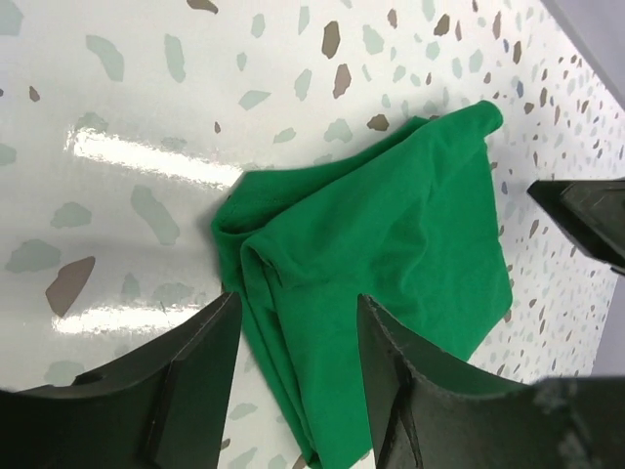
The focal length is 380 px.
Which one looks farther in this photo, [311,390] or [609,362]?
[609,362]

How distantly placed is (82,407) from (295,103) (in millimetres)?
189

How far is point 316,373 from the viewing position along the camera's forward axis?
0.220 m

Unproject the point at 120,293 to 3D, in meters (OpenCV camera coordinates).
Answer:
(-0.090, 0.025, 0.172)

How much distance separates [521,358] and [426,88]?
1.231 ft

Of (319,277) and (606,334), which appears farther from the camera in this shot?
(606,334)

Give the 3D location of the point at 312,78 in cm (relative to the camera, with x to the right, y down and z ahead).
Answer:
(-0.4, -8.9, 21.2)

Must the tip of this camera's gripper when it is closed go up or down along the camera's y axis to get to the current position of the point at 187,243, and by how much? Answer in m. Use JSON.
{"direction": "up", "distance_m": 0.021}

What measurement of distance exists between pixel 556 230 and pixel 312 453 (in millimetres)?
391

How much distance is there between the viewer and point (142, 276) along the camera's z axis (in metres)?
0.177

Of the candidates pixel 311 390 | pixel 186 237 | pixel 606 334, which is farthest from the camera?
pixel 606 334

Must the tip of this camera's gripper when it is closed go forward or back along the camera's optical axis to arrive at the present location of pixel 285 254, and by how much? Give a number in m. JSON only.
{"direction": "forward", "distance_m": 0.029}

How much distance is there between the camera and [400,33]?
0.246m

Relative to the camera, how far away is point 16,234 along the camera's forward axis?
0.145 meters

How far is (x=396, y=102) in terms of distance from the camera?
256 mm

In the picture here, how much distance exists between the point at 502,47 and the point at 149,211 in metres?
0.313

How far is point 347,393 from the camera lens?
235 millimetres

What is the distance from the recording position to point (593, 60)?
435 mm

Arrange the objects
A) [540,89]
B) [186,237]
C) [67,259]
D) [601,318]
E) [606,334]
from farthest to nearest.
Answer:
[606,334] → [601,318] → [540,89] → [186,237] → [67,259]

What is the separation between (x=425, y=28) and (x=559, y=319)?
0.458 meters

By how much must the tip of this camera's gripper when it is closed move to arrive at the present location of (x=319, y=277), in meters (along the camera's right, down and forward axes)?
(0.009, -0.005, 0.039)

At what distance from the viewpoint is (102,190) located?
0.160m

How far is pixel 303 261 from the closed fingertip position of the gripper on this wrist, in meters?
0.034

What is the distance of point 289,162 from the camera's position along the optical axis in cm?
21.4

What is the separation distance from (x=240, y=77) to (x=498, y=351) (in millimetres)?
401

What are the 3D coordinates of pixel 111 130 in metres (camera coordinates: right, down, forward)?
(-0.087, -0.045, 0.158)

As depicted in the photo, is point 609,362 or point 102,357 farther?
point 609,362
